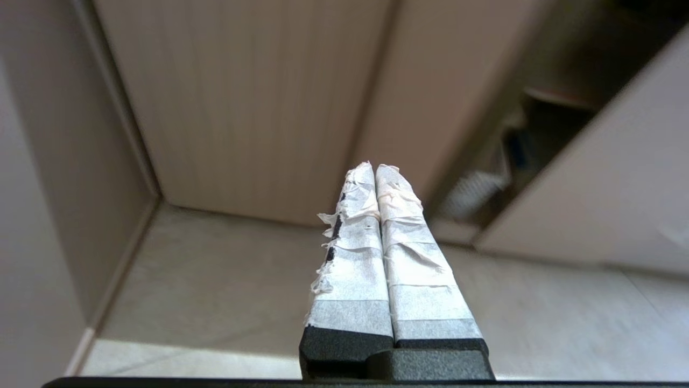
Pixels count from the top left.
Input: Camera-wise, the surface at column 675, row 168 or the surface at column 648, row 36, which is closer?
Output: surface at column 648, row 36
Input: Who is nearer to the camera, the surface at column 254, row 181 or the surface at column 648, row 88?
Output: surface at column 648, row 88
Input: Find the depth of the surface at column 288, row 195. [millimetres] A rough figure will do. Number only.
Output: 850
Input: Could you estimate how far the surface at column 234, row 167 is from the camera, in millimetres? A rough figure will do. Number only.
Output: 777
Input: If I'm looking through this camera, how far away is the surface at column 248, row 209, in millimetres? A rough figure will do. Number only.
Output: 910
